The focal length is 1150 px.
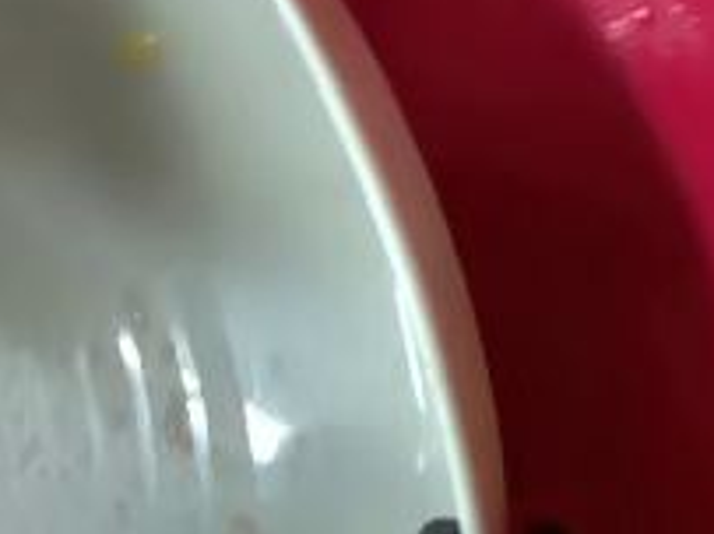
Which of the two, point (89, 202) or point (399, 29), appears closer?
point (399, 29)

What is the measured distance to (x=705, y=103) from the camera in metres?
0.090

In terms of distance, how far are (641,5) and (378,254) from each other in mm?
33

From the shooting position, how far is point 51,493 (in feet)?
0.450

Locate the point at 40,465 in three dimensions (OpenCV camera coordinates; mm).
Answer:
(-35, 22, 137)

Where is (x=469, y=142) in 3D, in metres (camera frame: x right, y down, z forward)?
(0.010, -0.011, 0.102)

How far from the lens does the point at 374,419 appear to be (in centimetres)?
11.0

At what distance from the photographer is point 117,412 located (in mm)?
129

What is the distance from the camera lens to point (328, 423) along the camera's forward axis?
113mm

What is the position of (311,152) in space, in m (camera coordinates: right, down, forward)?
(-0.004, -0.011, 0.106)

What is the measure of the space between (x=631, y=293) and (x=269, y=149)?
0.120ft

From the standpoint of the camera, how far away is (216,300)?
117 mm

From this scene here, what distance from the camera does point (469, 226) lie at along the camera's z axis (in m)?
0.104

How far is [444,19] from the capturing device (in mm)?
100

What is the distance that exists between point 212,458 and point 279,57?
0.142 ft

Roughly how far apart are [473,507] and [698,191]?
0.105 feet

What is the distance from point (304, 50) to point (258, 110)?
0.012m

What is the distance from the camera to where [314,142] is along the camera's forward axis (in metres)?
0.106

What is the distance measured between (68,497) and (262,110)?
0.054 metres
